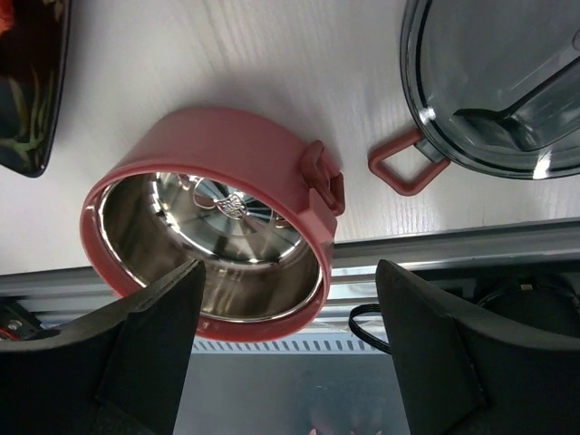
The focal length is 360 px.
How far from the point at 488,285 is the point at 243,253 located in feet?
0.592

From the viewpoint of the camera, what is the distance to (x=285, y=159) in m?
0.186

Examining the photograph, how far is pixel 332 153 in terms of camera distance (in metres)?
0.214

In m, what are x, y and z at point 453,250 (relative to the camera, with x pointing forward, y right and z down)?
(0.252, 0.114, 0.021)

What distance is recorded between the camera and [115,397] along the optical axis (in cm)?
7.6

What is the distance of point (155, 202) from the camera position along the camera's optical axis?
9.62 inches

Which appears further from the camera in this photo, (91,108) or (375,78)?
(91,108)

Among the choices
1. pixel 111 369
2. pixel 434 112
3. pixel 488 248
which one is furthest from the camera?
pixel 488 248

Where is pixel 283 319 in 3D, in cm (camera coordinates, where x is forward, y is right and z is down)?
(23.8, -0.7, 6.6)

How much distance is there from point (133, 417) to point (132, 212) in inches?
6.47

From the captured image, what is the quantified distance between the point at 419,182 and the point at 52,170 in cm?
25.8

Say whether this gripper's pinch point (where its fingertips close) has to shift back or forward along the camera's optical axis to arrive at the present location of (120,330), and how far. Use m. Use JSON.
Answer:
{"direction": "back", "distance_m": 0.069}

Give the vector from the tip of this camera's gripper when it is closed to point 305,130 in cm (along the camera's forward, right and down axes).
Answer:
(5.7, 0.9, -7.2)

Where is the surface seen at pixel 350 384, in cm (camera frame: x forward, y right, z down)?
(40.4, 6.5, 18.7)

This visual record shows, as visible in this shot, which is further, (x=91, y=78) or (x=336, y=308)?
(x=336, y=308)

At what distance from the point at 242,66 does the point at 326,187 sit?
0.078 m

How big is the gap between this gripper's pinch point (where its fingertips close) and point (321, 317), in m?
0.192

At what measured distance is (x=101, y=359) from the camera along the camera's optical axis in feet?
0.232

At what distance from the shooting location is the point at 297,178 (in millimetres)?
181

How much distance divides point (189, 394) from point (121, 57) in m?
0.463

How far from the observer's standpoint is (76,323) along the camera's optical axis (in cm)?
8.6

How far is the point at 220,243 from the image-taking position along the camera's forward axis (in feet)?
0.876

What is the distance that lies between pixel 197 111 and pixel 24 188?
6.99 inches

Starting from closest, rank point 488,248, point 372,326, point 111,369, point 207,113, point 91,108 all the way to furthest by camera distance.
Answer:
1. point 111,369
2. point 207,113
3. point 91,108
4. point 488,248
5. point 372,326

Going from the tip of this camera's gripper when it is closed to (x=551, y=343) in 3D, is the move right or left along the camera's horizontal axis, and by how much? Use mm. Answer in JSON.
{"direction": "right", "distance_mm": 48}

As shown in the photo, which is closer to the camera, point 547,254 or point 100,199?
point 100,199

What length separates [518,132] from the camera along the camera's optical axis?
0.471ft
